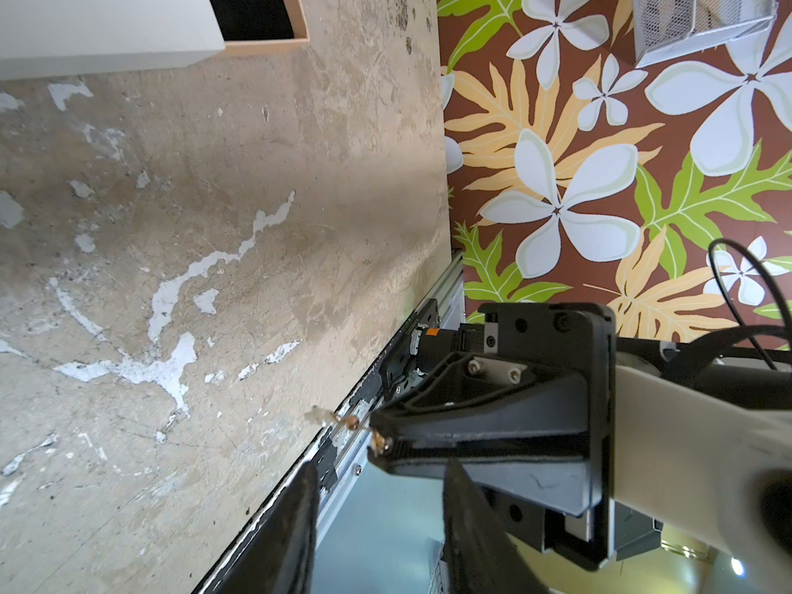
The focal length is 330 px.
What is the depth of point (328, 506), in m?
0.321
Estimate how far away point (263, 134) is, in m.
0.233
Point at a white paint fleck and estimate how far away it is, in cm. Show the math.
Location: (60, 89)
Edges: (53, 99), (84, 83)
Size in the image = √((84 − 53)² + (99 − 83)²) = 35 px
Actual size ≈ 1.4 cm
Distance = focal length × actual size ÷ size in the image = 330 × 1.4 ÷ 35 = 13.2 cm
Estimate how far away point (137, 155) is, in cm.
16.5
